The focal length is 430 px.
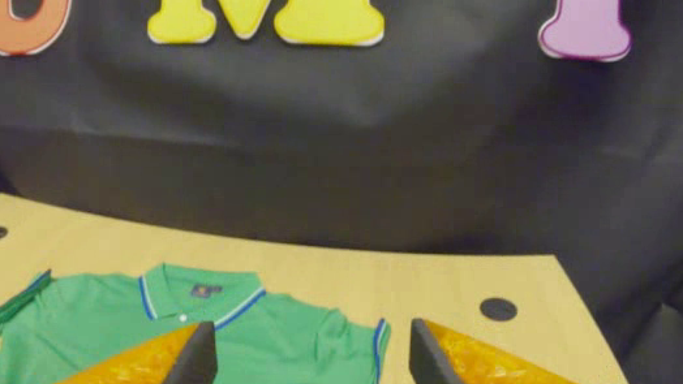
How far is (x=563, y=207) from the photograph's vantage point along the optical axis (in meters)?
0.61

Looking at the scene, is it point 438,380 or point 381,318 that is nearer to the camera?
point 438,380

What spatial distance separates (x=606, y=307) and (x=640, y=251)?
0.15m

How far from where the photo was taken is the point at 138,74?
564 millimetres

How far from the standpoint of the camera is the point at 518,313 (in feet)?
1.73

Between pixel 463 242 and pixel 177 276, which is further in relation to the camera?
pixel 463 242

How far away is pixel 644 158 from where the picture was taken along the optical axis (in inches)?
21.42

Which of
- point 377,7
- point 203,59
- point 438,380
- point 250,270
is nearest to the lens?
point 438,380

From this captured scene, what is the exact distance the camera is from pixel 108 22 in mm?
532

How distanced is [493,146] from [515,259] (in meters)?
0.23

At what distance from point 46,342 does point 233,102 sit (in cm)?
45.6

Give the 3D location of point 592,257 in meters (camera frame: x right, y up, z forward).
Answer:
(0.448, -0.144, 0.644)

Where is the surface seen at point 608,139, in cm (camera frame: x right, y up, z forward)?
(41.0, 7.6, 54.2)

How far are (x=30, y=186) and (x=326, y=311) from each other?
2.153 feet

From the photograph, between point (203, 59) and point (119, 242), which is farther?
point (119, 242)

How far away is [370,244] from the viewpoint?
2.235ft

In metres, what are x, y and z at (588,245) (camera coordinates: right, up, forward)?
(0.431, -0.117, 0.636)

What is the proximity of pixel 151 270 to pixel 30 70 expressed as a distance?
46.1 cm

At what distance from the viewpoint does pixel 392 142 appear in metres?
0.58

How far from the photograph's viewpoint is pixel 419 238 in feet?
2.19

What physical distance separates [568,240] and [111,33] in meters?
0.84

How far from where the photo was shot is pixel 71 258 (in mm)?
562

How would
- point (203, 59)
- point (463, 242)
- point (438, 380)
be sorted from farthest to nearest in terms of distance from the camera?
point (463, 242) → point (203, 59) → point (438, 380)
